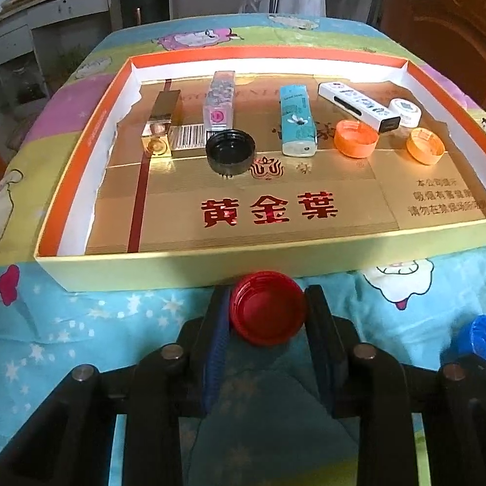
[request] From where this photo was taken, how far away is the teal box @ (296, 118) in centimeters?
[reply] approx. 19.9 cm
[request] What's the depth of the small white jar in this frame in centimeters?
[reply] approx. 22.3 cm
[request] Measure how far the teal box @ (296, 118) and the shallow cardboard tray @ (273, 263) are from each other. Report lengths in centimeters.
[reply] approx. 11.6 cm
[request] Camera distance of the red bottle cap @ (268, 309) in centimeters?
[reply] approx. 11.9 cm
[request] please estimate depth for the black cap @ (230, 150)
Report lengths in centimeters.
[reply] approx. 17.7 cm
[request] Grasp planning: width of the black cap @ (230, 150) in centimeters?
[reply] approx. 3.0 cm
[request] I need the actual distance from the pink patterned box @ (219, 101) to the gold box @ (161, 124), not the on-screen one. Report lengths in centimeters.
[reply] approx. 4.2 cm
